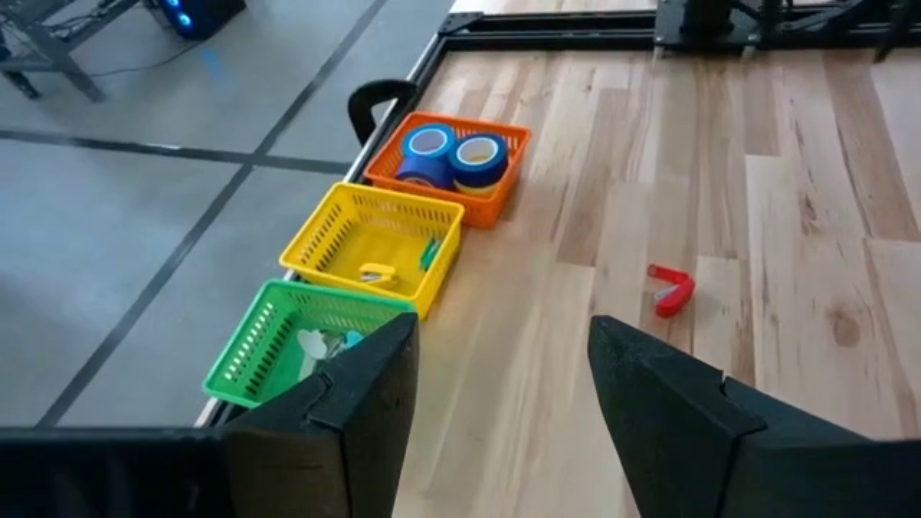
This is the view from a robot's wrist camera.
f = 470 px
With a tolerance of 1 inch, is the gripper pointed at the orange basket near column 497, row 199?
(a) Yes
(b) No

(b)

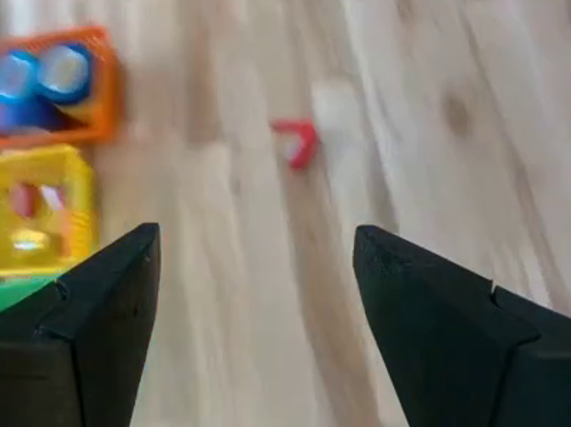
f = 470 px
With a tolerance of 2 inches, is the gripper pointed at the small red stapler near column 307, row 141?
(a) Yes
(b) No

(b)

